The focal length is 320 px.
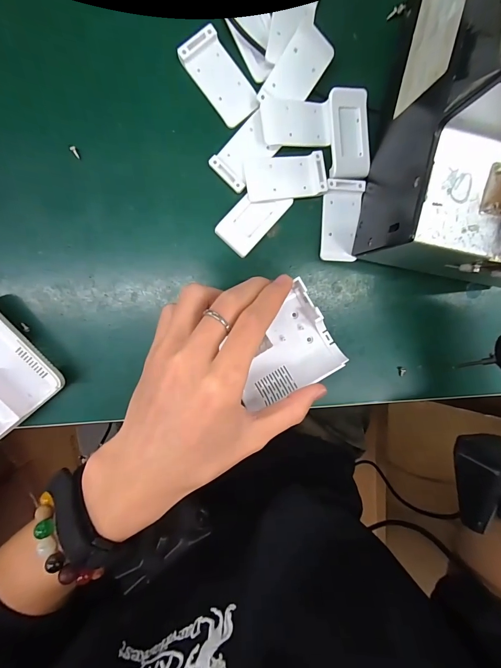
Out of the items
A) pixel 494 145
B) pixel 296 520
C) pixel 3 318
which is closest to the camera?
pixel 494 145

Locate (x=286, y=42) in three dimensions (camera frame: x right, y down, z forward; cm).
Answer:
(2.3, -18.6, 20.2)

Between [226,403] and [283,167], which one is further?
[283,167]

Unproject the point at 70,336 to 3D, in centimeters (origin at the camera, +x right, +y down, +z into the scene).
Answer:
(-12.9, 0.2, 22.8)

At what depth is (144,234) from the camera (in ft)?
0.725

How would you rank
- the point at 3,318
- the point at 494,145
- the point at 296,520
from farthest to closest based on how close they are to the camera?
the point at 296,520
the point at 3,318
the point at 494,145

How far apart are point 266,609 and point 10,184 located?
323 millimetres

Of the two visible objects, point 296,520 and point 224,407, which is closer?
point 224,407

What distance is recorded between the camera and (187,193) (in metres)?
0.222

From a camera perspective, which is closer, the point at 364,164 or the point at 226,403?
the point at 226,403

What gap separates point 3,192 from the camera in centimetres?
21.5

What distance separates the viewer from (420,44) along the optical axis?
18.7 centimetres

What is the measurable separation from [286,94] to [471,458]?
269 mm

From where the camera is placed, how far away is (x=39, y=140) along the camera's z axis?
8.32 inches

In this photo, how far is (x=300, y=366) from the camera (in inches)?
8.96

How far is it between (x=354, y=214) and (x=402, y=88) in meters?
0.075

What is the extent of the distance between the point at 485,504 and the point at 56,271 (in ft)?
1.093

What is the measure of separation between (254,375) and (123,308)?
106 mm

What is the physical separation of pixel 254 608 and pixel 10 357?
0.233 m

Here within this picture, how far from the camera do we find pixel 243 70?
21.3cm

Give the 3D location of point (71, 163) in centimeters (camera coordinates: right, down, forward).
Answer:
(-12.1, -11.5, 21.5)

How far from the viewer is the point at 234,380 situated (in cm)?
16.5

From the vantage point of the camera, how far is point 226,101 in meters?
0.214
